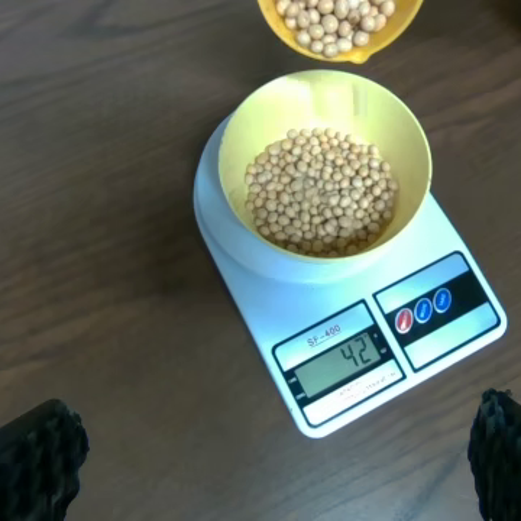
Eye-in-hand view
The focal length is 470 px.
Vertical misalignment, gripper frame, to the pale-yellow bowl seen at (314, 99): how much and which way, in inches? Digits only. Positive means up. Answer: +1.4
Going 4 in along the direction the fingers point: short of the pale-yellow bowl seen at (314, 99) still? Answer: yes
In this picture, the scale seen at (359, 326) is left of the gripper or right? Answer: right
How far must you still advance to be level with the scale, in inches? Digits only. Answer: 7.0
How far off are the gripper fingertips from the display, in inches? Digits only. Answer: 8.0
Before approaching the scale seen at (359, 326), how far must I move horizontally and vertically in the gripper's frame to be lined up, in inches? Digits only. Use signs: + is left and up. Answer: -2.0, -3.7
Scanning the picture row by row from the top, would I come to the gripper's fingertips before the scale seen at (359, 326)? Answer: no
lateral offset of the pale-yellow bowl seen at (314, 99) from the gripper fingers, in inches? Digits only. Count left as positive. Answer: -0.9
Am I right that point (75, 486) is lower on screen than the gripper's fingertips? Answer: yes
